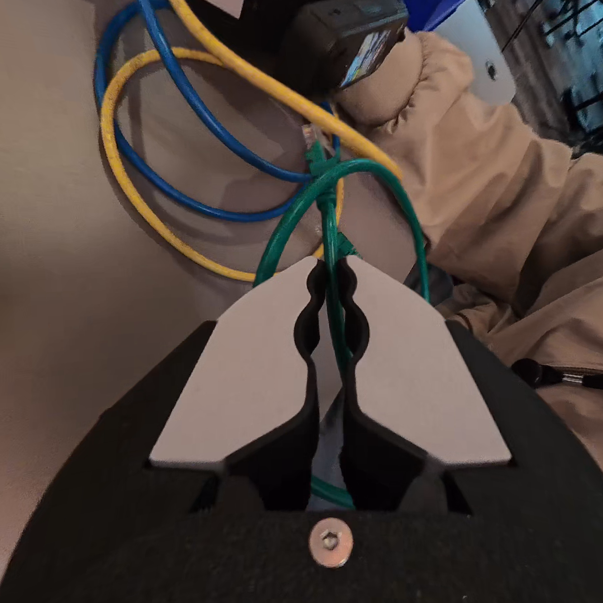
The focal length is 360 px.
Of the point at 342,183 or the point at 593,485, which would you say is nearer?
the point at 593,485

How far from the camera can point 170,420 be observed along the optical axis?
2.88 inches

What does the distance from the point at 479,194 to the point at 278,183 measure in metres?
0.227

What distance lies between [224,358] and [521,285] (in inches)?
18.94

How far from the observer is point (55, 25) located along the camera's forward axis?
0.213 m

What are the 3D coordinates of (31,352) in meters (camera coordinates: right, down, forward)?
(-0.127, 0.024, 0.188)

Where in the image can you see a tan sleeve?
[513, 208]

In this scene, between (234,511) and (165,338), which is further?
(165,338)

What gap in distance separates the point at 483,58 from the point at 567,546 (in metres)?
0.698

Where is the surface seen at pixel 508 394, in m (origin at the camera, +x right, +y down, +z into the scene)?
(0.043, 0.019, 0.072)

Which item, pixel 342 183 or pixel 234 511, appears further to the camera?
pixel 342 183

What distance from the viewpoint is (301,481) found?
24.3 cm

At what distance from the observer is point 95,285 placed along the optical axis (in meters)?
0.207

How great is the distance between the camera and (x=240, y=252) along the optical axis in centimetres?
25.6

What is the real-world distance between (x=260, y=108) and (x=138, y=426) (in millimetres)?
274

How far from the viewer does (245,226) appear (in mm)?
261

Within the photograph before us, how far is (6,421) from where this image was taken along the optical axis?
18.0 cm

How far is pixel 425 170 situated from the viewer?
0.326 metres

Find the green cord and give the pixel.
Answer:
(327, 231)

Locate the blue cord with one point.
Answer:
(147, 11)
